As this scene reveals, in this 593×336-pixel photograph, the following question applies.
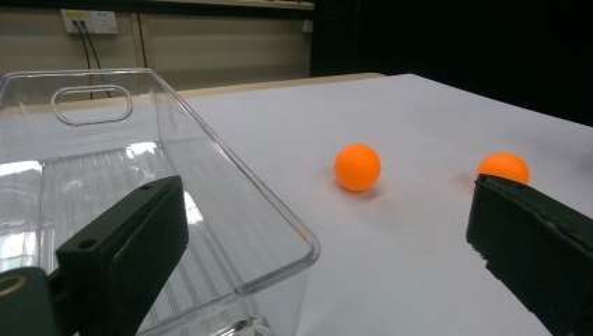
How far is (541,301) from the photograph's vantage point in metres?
0.063

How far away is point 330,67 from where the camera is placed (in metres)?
1.436

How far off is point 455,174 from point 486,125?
192mm

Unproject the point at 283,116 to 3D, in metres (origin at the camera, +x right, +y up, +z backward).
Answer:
(-0.018, 0.067, -0.397)

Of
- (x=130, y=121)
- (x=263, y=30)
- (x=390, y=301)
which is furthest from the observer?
(x=263, y=30)

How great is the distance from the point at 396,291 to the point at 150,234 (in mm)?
154

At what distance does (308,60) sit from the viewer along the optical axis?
1880 millimetres

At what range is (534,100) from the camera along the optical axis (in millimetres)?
777

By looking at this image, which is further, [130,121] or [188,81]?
[188,81]

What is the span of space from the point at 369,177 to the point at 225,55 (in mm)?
1502

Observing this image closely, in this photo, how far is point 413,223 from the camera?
0.236 m

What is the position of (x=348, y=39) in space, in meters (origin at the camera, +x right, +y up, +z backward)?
(0.228, 0.560, -1.323)

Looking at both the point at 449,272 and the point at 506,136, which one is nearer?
the point at 449,272

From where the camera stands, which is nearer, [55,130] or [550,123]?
[55,130]

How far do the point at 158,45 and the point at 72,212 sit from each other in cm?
137.2

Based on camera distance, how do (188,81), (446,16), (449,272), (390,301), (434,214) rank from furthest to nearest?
1. (188,81)
2. (446,16)
3. (434,214)
4. (449,272)
5. (390,301)

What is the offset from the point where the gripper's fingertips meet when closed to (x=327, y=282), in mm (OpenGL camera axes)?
(9, -60, -66)

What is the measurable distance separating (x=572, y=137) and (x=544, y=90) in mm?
427

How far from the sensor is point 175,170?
266 mm

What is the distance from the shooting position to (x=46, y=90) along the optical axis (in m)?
0.236

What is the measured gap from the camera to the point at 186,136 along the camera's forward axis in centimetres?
20.9

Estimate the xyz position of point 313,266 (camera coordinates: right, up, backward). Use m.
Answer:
(0.011, -0.061, -0.189)

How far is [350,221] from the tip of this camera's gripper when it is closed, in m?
0.125

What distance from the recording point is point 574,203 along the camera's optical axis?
0.280 meters

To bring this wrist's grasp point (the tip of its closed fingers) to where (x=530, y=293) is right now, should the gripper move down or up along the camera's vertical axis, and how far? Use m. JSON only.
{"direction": "down", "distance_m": 0.020}

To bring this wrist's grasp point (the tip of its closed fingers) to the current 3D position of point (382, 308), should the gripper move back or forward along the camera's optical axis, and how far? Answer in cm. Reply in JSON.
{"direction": "forward", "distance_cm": 5.4}

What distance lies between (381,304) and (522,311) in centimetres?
8.4
